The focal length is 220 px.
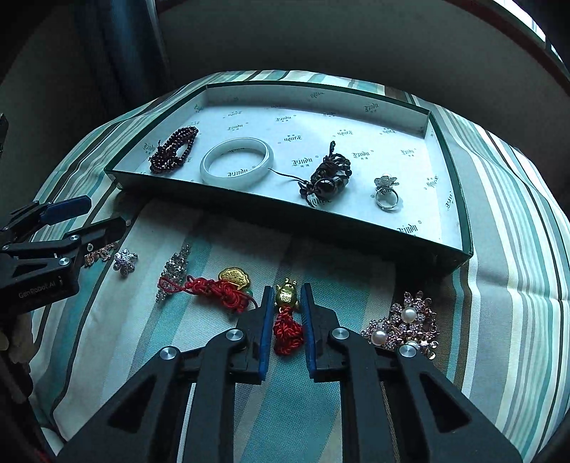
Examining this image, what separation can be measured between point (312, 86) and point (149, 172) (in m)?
0.23

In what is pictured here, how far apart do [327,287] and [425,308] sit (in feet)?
0.21

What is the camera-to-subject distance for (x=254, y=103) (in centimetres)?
26.7

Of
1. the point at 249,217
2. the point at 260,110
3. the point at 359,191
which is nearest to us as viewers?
the point at 249,217

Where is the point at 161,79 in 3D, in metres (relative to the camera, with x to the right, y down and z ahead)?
(-0.520, -0.660, 0.606)

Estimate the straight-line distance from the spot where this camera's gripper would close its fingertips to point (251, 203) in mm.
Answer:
62

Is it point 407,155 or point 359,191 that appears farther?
point 407,155

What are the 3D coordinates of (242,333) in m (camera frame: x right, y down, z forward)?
(-0.017, 0.036, 0.076)

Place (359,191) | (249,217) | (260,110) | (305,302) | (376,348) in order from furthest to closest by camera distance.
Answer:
(260,110)
(359,191)
(249,217)
(305,302)
(376,348)

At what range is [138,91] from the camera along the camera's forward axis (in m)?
0.54

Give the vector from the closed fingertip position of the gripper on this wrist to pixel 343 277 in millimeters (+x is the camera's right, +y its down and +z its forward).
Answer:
(34, -12, 3)

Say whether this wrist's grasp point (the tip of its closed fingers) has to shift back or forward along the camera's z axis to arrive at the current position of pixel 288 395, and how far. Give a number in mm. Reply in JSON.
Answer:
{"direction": "back", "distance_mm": 32}

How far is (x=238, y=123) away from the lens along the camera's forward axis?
0.24 metres

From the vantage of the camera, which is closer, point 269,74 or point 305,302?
point 305,302

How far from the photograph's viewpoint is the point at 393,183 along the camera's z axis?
0.16 meters

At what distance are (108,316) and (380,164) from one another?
0.901 feet

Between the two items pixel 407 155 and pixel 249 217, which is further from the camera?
pixel 407 155

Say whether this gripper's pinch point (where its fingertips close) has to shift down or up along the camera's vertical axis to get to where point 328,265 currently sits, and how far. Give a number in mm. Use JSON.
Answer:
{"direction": "up", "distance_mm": 20}

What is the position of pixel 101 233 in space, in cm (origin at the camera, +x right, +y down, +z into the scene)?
(-12.3, -0.4, 10.6)

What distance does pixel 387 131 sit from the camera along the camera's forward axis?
0.722 ft

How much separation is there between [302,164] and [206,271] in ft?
0.40

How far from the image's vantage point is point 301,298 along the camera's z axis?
4.38 inches

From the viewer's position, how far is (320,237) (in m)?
0.14

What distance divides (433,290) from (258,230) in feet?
0.43

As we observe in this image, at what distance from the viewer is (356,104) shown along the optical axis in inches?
9.10

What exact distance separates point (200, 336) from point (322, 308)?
0.254ft

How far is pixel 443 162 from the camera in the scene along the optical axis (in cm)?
15.8
